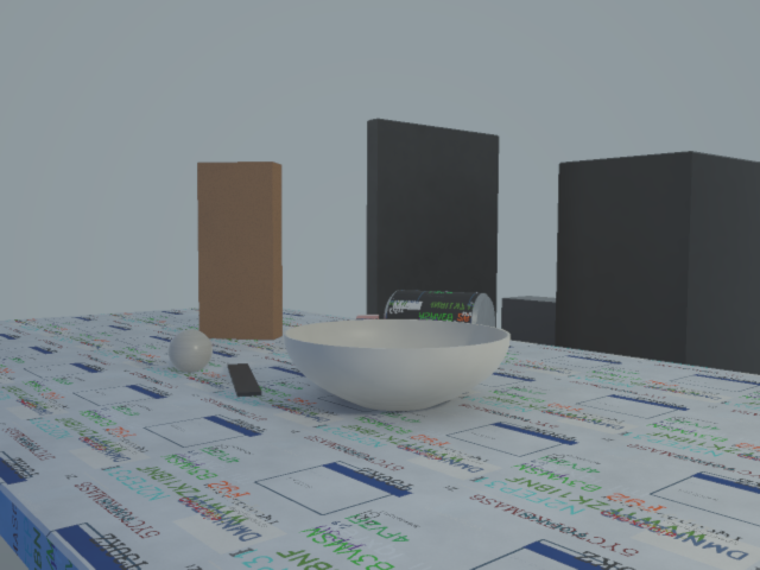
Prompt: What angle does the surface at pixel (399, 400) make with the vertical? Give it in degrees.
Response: 59 deg.

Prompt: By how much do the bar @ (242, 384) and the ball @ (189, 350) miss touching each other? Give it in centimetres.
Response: 2 cm.

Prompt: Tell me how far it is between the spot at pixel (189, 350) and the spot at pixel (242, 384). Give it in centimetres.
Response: 9 cm.

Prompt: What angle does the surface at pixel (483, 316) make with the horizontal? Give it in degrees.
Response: 89 deg.

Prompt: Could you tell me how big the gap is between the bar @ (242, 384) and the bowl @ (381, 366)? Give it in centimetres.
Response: 4 cm.

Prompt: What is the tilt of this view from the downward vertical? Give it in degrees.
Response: 86 deg.

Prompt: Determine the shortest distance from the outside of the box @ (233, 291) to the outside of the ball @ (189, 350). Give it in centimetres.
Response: 21 cm.

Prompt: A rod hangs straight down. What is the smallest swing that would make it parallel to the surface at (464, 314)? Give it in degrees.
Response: 27 deg.

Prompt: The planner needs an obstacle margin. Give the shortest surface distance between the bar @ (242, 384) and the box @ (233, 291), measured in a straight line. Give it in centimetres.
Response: 19 cm.

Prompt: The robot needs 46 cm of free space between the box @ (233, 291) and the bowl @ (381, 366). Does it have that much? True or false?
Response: False.

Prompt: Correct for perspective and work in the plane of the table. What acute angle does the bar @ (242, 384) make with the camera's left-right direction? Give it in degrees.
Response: 75 deg.

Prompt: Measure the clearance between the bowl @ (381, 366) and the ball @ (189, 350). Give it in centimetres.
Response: 13 cm.

